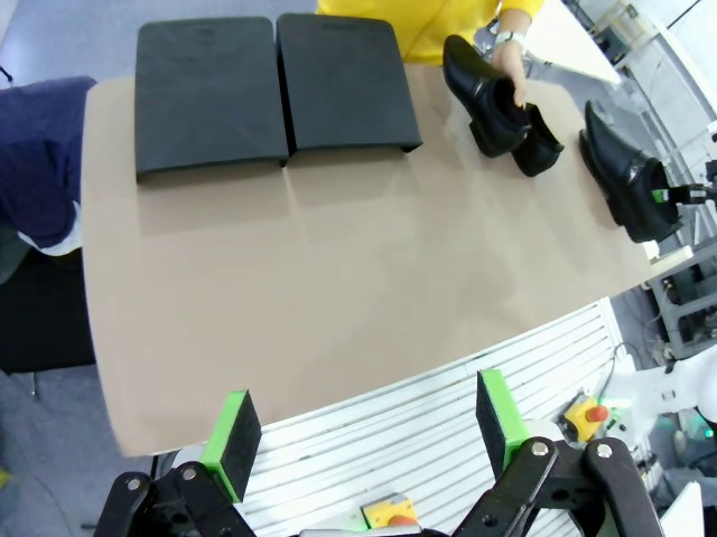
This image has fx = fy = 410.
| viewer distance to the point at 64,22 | 1.46 metres |
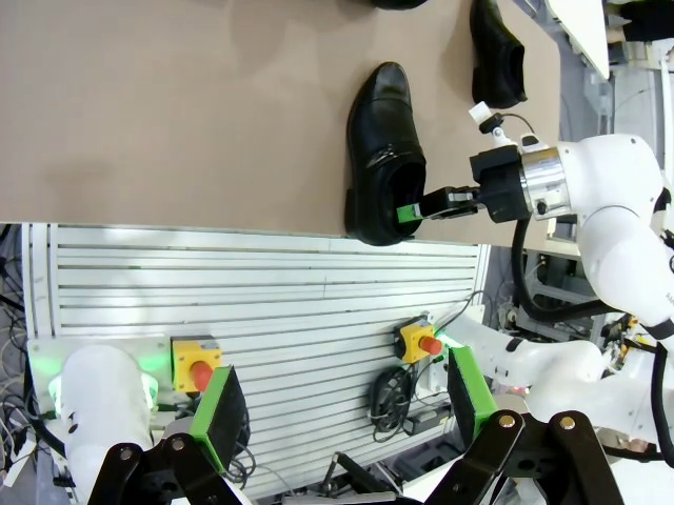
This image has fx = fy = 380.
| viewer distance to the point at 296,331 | 0.71 metres |
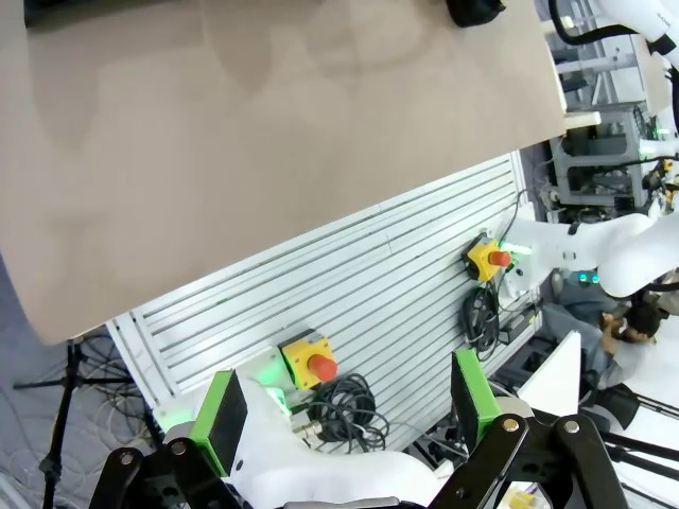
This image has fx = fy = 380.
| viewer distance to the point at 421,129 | 0.60 metres |
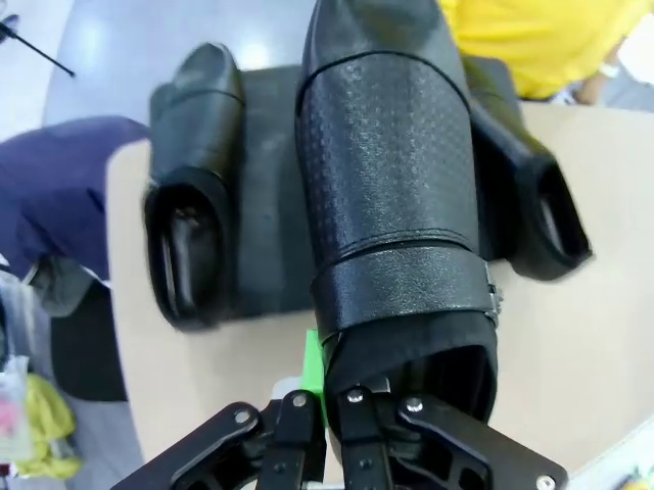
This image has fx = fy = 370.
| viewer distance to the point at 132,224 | 0.42 metres |
